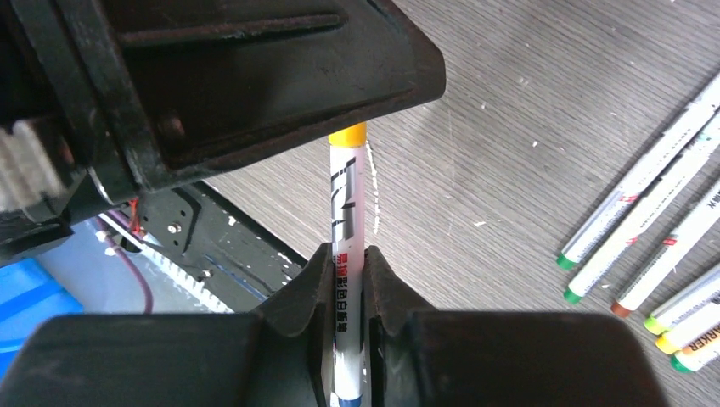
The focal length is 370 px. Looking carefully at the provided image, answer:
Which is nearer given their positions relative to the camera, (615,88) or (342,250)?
(342,250)

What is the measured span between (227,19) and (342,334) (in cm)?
9.7

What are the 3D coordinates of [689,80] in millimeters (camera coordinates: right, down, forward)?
(149, -57, 162)

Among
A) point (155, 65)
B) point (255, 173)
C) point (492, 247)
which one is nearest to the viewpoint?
point (155, 65)

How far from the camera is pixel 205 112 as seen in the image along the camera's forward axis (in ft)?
0.235

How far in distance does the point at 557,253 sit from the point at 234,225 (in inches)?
9.80

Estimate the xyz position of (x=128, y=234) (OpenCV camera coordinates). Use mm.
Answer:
(-245, 28, 393)

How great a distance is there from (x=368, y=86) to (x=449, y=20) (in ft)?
0.423

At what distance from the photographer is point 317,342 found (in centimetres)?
7.3

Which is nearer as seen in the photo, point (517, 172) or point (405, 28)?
point (405, 28)

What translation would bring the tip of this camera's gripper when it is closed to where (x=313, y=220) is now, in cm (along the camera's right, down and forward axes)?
(-2.9, -0.9, 13.4)

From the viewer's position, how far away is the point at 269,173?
283 millimetres

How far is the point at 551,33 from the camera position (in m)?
0.176

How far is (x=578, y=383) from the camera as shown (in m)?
0.031

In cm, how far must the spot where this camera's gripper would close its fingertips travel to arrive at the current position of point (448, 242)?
11.4

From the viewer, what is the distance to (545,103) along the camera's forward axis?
189 mm

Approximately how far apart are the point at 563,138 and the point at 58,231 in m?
0.348

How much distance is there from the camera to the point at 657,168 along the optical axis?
172 mm

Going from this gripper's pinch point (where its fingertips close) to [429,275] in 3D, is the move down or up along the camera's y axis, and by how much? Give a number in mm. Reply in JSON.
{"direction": "down", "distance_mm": 30}

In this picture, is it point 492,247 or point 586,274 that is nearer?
point 586,274

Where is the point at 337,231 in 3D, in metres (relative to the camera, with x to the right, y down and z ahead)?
(-0.007, 0.008, 0.133)

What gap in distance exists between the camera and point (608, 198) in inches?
7.45

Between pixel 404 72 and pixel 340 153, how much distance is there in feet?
0.113

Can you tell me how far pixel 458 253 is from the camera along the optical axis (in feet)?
0.799

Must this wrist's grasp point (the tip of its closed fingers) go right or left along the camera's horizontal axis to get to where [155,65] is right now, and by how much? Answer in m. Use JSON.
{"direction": "left", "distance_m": 0.033}

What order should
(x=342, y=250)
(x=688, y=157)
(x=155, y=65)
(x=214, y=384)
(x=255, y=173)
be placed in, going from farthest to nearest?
1. (x=255, y=173)
2. (x=688, y=157)
3. (x=342, y=250)
4. (x=155, y=65)
5. (x=214, y=384)

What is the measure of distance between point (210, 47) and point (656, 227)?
8.84 inches
